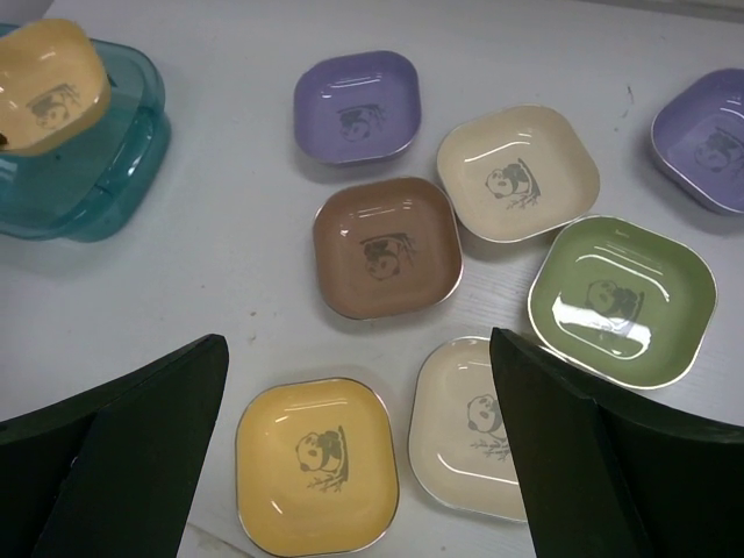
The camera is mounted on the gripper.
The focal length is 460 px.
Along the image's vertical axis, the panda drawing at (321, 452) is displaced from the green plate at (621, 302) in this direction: down.
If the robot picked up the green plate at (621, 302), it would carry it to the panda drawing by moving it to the left in the frame.
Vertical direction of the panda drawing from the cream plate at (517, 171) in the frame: down
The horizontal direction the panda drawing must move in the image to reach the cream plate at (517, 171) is right.
